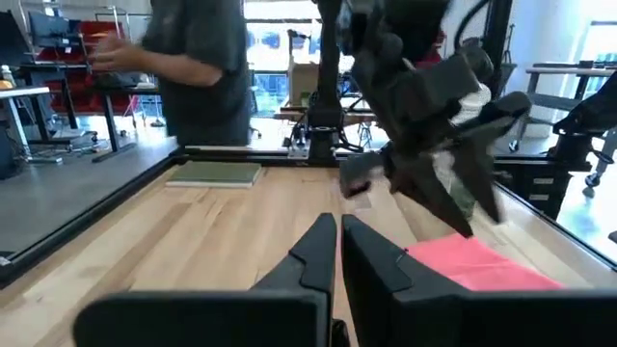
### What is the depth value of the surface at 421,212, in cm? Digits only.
52.5

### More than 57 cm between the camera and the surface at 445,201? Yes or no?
no

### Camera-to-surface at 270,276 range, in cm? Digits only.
6.5

